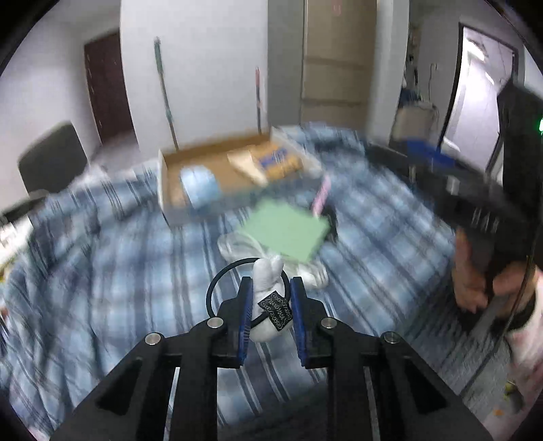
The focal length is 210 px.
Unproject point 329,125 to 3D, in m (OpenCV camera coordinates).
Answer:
(0.351, -0.627, 1.114)

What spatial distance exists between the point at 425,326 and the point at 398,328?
0.121 ft

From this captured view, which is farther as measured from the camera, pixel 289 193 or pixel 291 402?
pixel 289 193

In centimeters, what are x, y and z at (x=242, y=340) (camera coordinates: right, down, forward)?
(-1.1, 4.2, 7.0)

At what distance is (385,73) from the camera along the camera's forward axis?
1035mm

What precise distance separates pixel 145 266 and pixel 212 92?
51.99 inches

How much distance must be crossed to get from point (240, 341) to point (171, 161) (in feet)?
1.274

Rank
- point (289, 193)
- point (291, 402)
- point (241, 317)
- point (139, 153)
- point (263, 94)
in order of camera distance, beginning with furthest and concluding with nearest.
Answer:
point (139, 153), point (263, 94), point (289, 193), point (291, 402), point (241, 317)

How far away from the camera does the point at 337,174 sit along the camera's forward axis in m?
0.373

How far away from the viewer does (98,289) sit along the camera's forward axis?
0.607ft

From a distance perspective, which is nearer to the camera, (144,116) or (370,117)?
(144,116)

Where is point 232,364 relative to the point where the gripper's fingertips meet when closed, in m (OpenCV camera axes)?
(-0.014, 0.014, -0.067)

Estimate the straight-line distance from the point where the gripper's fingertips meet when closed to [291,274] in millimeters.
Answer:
83

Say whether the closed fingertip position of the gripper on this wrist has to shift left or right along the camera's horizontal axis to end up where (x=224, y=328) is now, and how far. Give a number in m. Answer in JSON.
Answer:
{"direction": "left", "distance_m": 0.018}

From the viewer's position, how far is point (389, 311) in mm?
183

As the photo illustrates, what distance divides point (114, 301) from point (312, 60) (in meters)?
1.189

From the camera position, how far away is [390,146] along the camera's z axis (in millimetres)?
112

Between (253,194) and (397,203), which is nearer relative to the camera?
(253,194)

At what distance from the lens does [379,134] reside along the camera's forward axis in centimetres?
144.1

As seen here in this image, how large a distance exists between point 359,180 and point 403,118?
1673mm

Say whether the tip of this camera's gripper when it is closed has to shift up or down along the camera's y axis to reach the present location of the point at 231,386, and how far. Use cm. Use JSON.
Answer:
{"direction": "down", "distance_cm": 9.8}

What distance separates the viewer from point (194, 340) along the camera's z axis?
6.4 cm

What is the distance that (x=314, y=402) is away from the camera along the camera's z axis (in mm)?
125

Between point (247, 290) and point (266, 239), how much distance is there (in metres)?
0.133

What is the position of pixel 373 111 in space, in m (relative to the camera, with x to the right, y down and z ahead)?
(0.790, -0.901, 1.279)

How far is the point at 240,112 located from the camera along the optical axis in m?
1.300

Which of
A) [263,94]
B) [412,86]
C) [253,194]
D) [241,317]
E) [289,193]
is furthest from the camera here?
[412,86]
